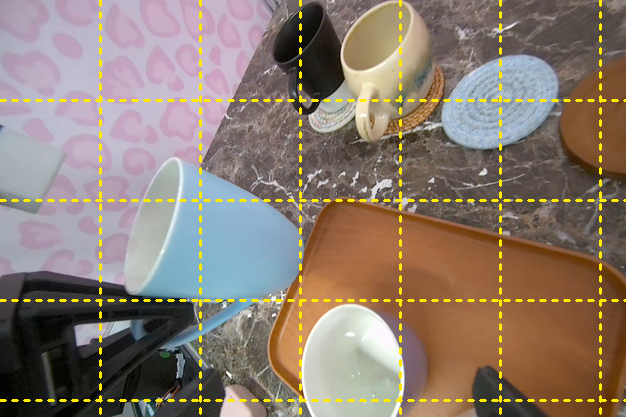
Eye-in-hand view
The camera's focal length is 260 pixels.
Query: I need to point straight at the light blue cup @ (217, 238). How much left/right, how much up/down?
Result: 0.075 meters left / 0.015 meters up.
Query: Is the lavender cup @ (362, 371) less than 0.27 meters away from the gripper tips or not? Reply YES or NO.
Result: YES.
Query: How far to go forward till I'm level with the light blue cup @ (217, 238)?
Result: 0.077 meters.
